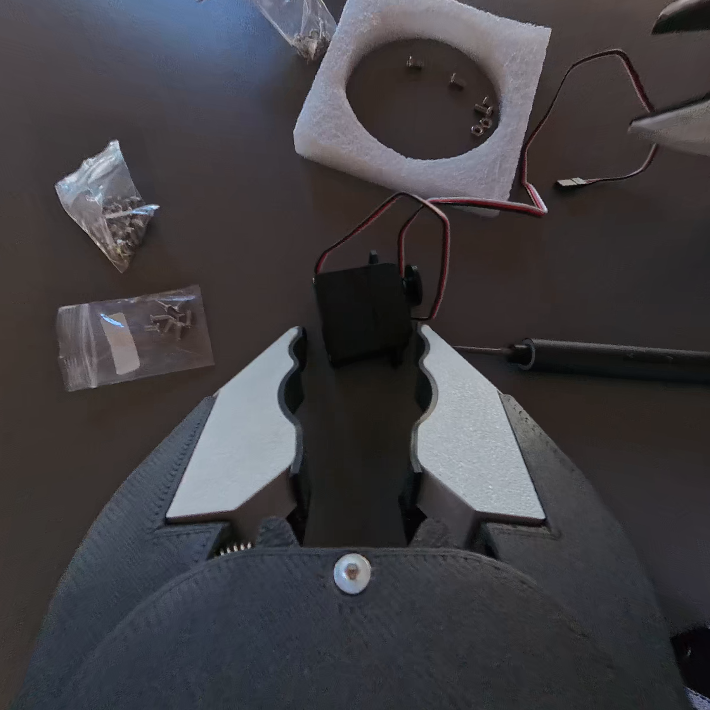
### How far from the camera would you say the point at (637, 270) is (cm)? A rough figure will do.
about 17 cm

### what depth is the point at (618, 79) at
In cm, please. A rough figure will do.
about 19 cm

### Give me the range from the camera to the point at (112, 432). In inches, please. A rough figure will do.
about 6 in

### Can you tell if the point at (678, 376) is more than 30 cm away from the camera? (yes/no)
no

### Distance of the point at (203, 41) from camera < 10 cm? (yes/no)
no

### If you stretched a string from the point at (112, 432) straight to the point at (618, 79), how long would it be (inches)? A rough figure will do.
about 14 in

